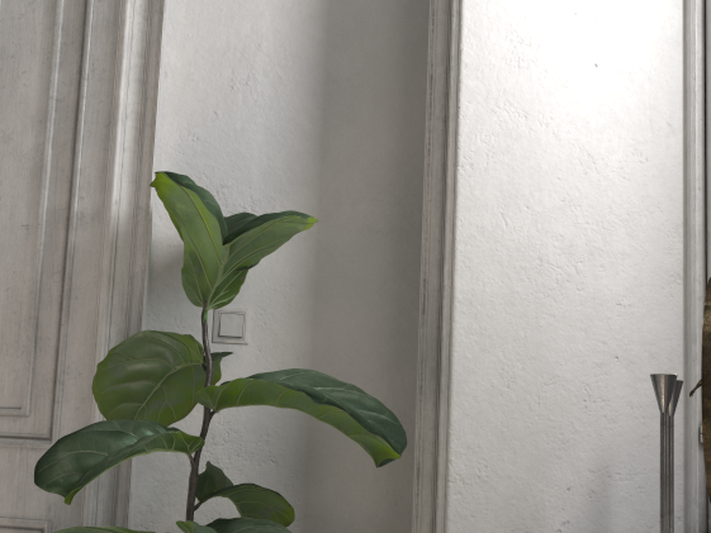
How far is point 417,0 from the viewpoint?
8.71ft

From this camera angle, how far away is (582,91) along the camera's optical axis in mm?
2271

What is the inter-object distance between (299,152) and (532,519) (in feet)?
3.21

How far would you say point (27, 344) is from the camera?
2529mm

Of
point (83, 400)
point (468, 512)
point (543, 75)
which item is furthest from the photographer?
point (83, 400)

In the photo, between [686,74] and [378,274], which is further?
[378,274]

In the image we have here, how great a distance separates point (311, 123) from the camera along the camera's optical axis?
258 cm

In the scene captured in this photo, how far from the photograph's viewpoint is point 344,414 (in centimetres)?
201

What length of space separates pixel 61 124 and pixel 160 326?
0.55 m

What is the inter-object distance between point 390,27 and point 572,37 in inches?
20.0

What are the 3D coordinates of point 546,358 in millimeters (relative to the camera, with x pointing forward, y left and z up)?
(2177, -368, -179)

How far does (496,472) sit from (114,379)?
0.80 meters

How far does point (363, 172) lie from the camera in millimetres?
2577

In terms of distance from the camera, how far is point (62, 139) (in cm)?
260

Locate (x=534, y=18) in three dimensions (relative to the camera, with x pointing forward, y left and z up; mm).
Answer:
(2285, -359, 500)

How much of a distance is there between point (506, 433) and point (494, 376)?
0.11 meters

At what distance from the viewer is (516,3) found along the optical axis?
2288mm

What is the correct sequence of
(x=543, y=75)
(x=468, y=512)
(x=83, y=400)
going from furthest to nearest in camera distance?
(x=83, y=400) → (x=543, y=75) → (x=468, y=512)

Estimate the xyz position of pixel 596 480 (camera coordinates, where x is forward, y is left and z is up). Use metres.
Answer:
(2.15, -0.46, -0.41)

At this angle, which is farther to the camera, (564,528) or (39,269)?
(39,269)

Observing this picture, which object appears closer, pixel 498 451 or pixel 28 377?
pixel 498 451

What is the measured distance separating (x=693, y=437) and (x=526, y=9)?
2.97 ft

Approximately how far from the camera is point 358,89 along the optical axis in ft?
8.55
